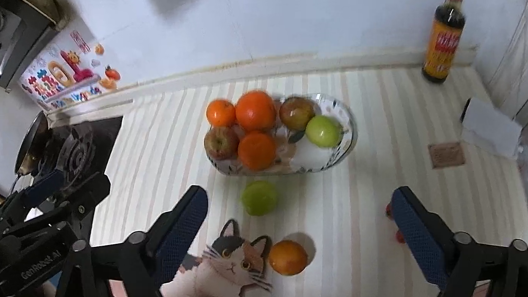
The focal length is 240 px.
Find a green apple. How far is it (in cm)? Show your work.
Location: (324, 132)
Endpoints: (307, 124), (341, 139)
Apparent size = sqrt((341 - 307)^2 + (139 - 124)^2) = 37 px
True size: about 6.0 cm
Distance from the camera = focal length * true size / apparent size = 240 * 6.0 / 37 = 38.9 cm
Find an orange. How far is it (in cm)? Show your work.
Location: (257, 147)
Endpoints: (254, 170), (258, 131)
Apparent size = sqrt((258 - 254)^2 + (170 - 131)^2) = 39 px
True size: about 6.5 cm
Distance from the camera = focal length * true size / apparent size = 240 * 6.5 / 39 = 40.0 cm
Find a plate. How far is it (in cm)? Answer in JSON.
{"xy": [297, 154], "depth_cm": 41.3}
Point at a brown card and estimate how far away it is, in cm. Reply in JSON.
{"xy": [444, 154], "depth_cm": 37.0}
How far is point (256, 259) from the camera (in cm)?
32.6
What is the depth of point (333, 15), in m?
0.416
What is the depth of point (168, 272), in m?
0.063
